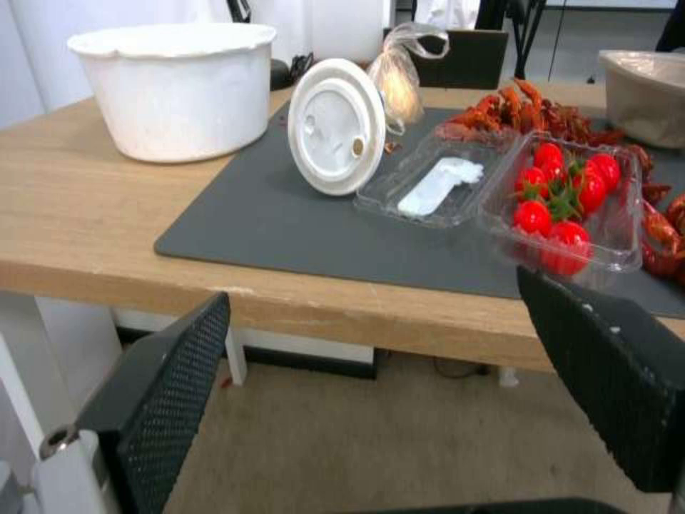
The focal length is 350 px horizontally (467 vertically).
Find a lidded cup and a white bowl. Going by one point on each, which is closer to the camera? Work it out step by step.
Lidded cup: pixel (335, 128), depth ≈ 30.3 cm
White bowl: pixel (179, 85), depth ≈ 34.7 cm
Depths: 30.3 < 34.7
Closer: lidded cup
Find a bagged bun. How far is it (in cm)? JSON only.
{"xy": [395, 79], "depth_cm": 47.8}
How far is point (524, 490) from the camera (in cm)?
94.7
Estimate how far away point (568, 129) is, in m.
0.430
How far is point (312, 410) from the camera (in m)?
1.120
